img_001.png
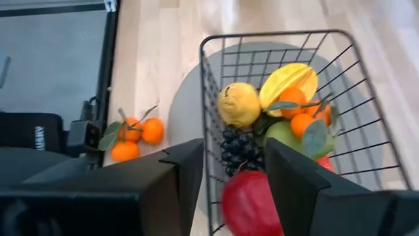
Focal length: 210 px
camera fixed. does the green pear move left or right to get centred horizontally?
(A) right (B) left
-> B
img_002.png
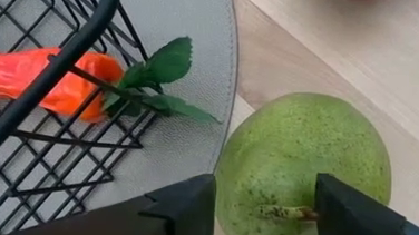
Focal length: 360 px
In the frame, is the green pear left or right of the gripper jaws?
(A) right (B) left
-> A
